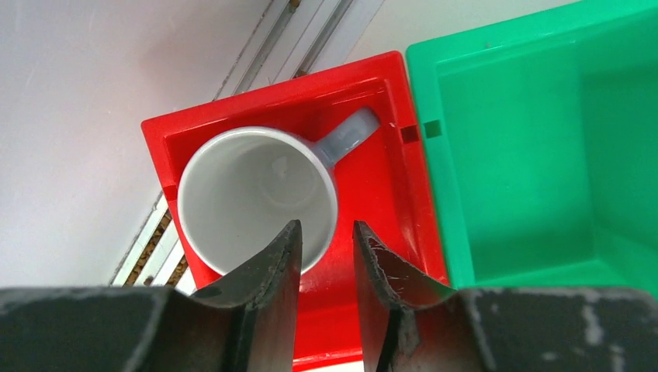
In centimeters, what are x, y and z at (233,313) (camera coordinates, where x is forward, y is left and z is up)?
(4.5, 1.3, -1.7)

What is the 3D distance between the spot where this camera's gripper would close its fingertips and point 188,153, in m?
0.07

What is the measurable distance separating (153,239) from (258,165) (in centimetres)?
13.3

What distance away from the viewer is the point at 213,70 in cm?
23.1

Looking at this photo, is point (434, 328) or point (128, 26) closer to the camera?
point (434, 328)

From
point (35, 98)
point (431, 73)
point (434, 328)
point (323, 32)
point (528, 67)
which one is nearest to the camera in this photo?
point (434, 328)

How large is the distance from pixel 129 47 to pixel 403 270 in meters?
0.25

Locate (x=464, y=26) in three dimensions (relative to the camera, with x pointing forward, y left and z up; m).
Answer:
(0.203, -0.082, 0.099)

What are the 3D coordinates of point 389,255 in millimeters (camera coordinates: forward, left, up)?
(100, -18, -21)

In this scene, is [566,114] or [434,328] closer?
[434,328]

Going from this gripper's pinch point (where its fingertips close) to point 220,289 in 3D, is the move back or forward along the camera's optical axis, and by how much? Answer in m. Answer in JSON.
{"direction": "back", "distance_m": 0.075}

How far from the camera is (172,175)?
15.2 centimetres

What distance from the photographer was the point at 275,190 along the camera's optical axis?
0.21 meters

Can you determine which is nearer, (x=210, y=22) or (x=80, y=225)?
(x=210, y=22)

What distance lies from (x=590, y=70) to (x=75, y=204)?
1.203ft

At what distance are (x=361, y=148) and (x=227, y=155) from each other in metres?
0.09

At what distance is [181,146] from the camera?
0.506 ft

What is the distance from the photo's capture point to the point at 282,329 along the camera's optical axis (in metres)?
0.08

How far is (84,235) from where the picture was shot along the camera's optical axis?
26.6cm

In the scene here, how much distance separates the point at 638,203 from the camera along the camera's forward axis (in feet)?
0.58

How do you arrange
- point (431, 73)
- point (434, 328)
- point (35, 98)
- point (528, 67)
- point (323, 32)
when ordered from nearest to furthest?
point (434, 328) → point (431, 73) → point (528, 67) → point (323, 32) → point (35, 98)

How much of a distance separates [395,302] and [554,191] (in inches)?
7.99

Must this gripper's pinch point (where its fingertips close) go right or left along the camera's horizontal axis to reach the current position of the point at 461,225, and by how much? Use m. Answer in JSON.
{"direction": "right", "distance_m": 0.059}

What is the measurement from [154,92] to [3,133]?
128mm

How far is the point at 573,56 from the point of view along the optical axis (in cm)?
19.4

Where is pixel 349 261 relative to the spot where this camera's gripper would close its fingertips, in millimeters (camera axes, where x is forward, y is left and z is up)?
(83, -15, -34)

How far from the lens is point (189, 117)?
0.482 ft
